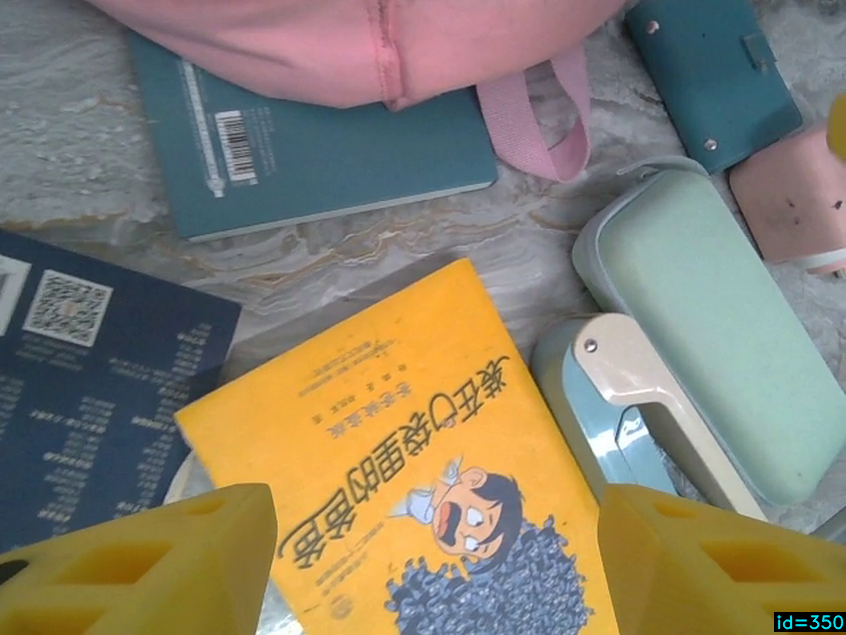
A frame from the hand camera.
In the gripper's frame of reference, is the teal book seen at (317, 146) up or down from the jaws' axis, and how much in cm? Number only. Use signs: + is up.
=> 4.2
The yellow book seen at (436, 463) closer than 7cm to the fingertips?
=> Nope
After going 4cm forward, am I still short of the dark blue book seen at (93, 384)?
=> Yep
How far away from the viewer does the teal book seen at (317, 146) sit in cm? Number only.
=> 22.9
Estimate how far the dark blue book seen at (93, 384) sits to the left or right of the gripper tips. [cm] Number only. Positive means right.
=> -13.5
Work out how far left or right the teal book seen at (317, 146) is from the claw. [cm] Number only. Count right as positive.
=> -5.3
